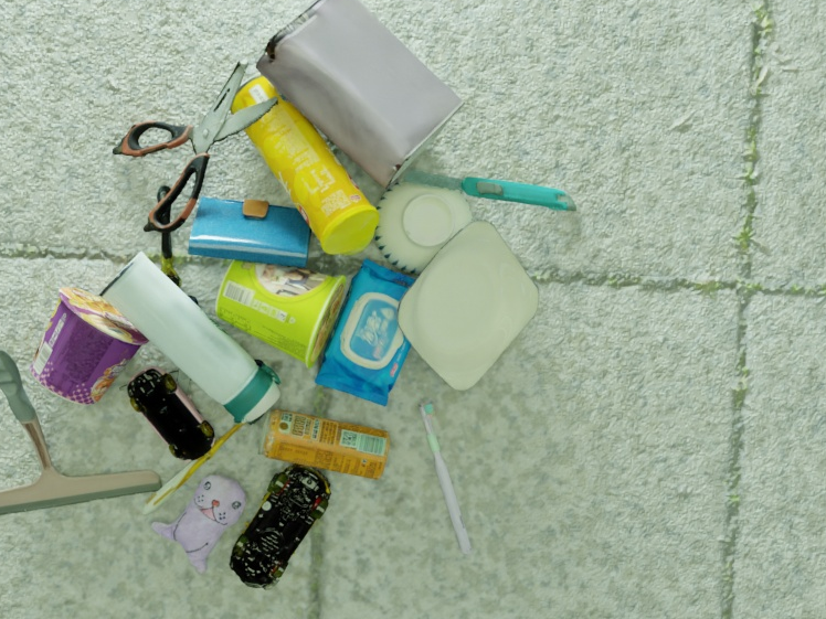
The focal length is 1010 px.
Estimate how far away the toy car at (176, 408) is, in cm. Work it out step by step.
Edges: (139, 372), (203, 455)
True span ≈ 12.0 cm
Apparent span = sqrt((203 - 139)^2 + (455 - 372)^2) = 105 px
Depth = focal length * true span / apparent span = 1010 * 12.0 / 105 = 115.4 cm
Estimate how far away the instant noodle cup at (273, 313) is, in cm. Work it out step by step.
Edges: (223, 279), (333, 324)
True span ≈ 13.4 cm
Apparent span = sqrt((333 - 223)^2 + (324 - 279)^2) = 119 px
Depth = focal length * true span / apparent span = 1010 * 13.4 / 119 = 113.7 cm
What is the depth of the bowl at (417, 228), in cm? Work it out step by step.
Edges: (379, 220), (472, 220)
True span ≈ 10.7 cm
Apparent span = 472 - 379 = 93 px
Depth = focal length * true span / apparent span = 1010 * 10.7 / 93 = 116.2 cm
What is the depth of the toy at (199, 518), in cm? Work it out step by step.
Edges: (239, 483), (180, 546)
True span ≈ 10.0 cm
Apparent span = sqrt((239 - 180)^2 + (546 - 483)^2) = 86 px
Depth = focal length * true span / apparent span = 1010 * 10.0 / 86 = 117.4 cm
